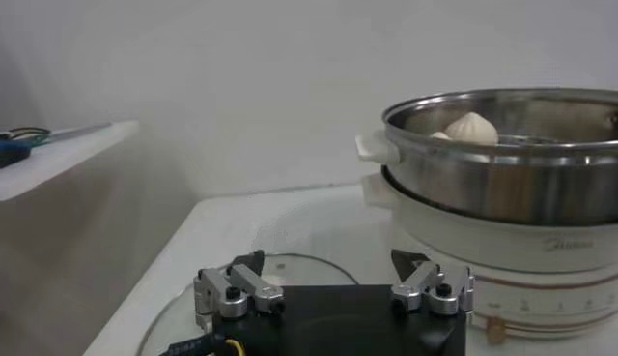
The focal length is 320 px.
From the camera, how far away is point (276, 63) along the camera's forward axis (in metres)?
0.647

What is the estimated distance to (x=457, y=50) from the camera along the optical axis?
0.635 m

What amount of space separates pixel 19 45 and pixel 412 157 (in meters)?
0.792

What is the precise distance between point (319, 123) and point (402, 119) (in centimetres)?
27.6

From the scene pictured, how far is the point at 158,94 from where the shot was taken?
0.671 m

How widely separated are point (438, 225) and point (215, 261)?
1.202ft

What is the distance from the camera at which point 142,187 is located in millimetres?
757

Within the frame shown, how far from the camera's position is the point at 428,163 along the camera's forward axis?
31.7 centimetres

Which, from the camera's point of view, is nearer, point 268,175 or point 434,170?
point 434,170

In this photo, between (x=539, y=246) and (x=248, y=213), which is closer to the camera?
(x=539, y=246)

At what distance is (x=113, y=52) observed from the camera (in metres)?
0.637

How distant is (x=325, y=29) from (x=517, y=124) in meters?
0.381

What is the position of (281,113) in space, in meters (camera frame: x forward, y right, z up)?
(0.689, -0.066, 0.146)

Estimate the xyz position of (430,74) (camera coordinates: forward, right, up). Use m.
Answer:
(0.653, 0.244, 0.221)

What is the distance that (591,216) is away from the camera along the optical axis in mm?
263

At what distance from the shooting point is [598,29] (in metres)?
0.622

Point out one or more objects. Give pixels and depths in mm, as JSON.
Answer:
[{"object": "steamer", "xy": [502, 184], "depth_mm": 273}]

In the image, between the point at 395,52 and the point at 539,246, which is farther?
the point at 395,52
